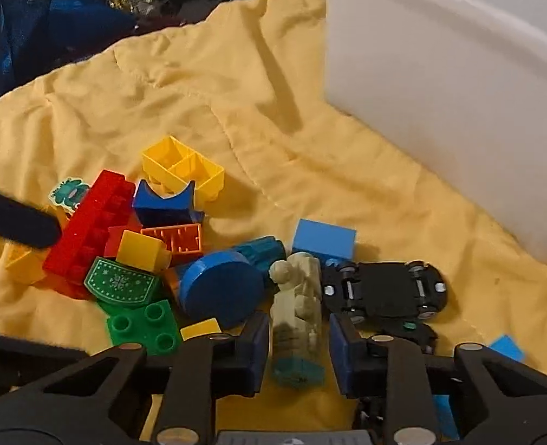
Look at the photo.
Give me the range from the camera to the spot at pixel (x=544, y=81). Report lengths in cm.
Roughly 15.7 centimetres.

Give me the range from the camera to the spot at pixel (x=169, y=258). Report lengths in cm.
Roughly 17.7 centimetres.

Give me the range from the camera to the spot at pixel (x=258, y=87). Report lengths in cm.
Roughly 30.0 centimetres.

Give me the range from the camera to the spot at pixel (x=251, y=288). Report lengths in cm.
Roughly 17.4 centimetres.

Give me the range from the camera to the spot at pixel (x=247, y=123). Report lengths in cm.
Roughly 26.7 centimetres.

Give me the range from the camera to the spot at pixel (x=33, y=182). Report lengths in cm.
Roughly 22.6 centimetres.

